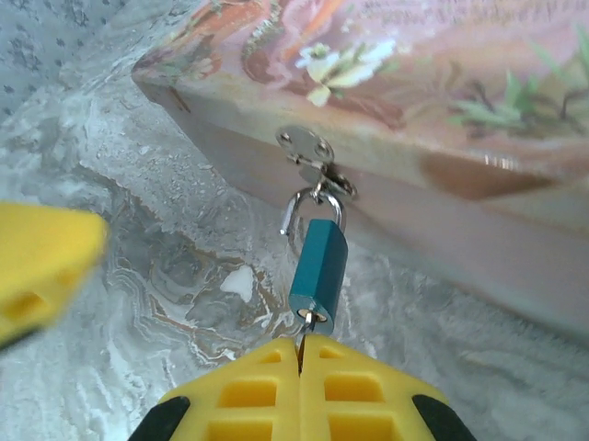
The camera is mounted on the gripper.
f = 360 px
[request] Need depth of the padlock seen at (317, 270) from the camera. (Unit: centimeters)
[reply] 9.6
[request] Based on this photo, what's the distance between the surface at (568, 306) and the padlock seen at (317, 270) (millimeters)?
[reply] 76
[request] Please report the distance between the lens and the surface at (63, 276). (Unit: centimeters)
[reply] 10.3
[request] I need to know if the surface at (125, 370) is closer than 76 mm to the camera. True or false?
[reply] false
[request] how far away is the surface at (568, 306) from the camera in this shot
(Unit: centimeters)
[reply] 10.5
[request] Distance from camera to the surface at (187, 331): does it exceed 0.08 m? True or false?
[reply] true
